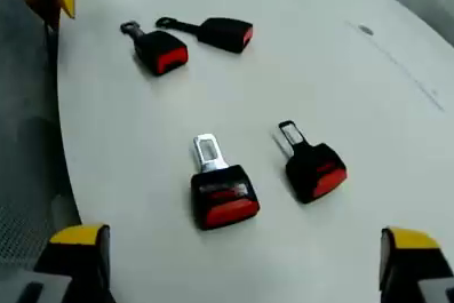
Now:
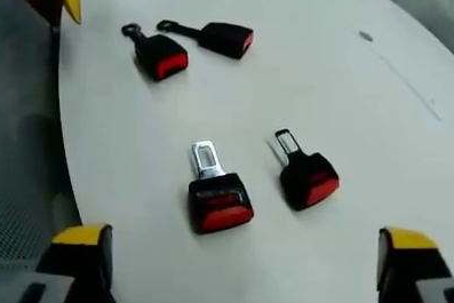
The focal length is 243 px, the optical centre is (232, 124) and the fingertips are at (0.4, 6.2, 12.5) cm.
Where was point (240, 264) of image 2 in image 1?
[246, 261]
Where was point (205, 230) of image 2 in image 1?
[209, 225]
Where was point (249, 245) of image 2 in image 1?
[256, 240]
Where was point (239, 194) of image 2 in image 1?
[244, 187]
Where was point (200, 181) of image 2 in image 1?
[203, 174]
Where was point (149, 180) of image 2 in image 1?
[149, 175]
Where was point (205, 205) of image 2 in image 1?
[208, 199]
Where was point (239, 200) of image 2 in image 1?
[244, 193]
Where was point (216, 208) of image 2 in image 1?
[220, 202]
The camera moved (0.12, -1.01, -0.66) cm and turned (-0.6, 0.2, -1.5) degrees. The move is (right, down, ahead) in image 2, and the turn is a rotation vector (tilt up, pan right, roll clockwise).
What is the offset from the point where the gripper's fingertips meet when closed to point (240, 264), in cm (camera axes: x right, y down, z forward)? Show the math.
In image 1: (246, 261)
Lens distortion: too large to triangulate
Depth by eye: about 18.4 cm
Right of the camera: about 0.7 cm
Down from the camera: about 12.1 cm
Offset = (right, down, depth) - fingertips = (0.7, 12.1, 18.4) - (0.4, 6.2, 12.5) = (0.3, 5.9, 5.9) cm
Is that point where the fingertips would close? no
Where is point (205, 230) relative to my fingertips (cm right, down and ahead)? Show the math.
In image 1: (209, 225)
Lens distortion: small
Corrected for the turn = (209, 225) rotated by (0.6, -0.2, 1.5) degrees = (206, 221)
Parallax in y = 221 - 230 = -9 px, too small to triangulate
Depth by eye: about 19.0 cm
Right of the camera: about -2.3 cm
Down from the camera: about 8.9 cm
Offset = (right, down, depth) - fingertips = (-2.3, 8.9, 19.0) - (0.4, 6.2, 12.5) = (-2.7, 2.7, 6.5) cm
Is that point where the fingertips would close? no
